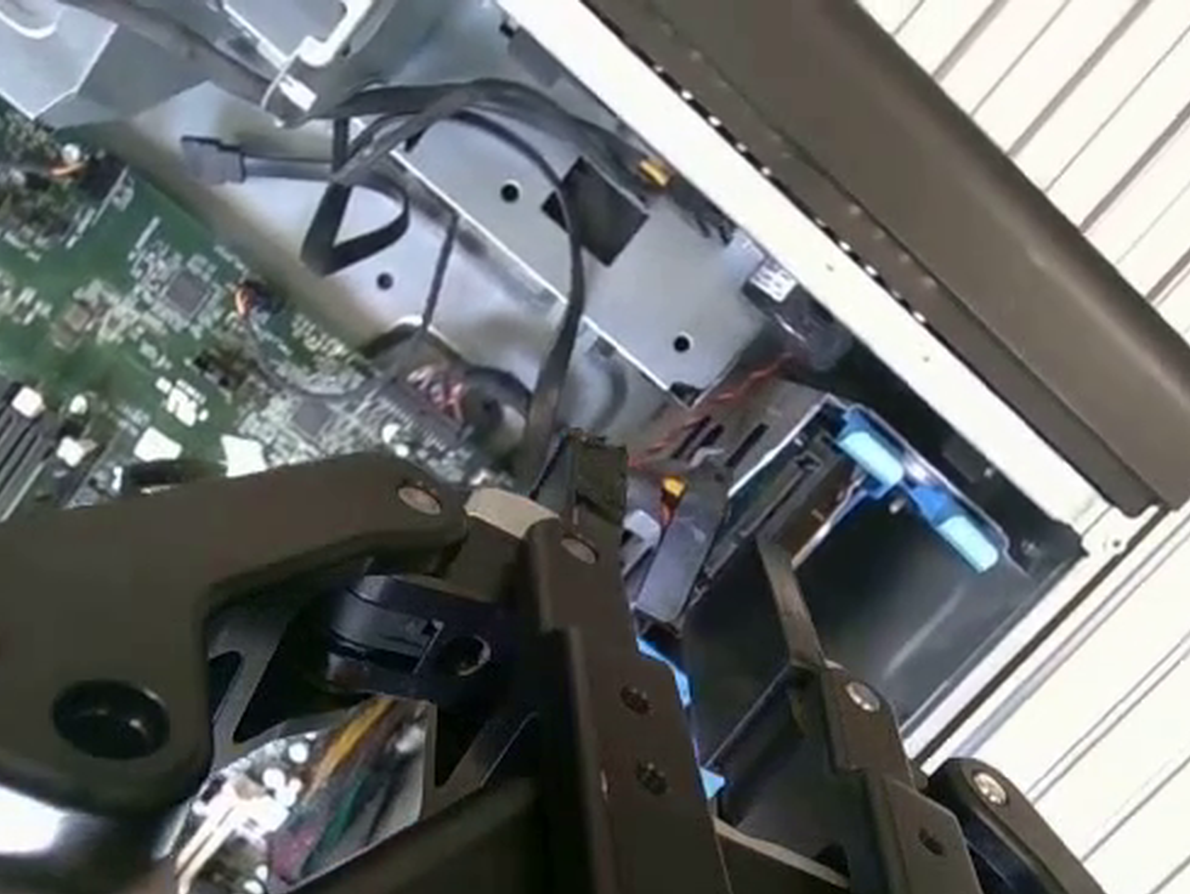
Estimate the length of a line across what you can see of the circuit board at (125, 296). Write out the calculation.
True size ≈ 8.5 cm
Endpoints: (52, 408), (183, 209)
Size in the image = √((183 - 52)² + (408 - 209)²) = 238 px
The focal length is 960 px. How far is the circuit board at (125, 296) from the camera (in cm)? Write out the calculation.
Distance = focal length × true size / size in the image = 960 × 8.5 / 238 = 34.3 cm
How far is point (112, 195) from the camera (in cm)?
32.3
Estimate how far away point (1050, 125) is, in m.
0.344
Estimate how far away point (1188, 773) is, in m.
0.421
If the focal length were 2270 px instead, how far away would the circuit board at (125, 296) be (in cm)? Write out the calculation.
Distance = focal length × true size / size in the image = 2270 × 8.5 / 238 = 81.1 cm
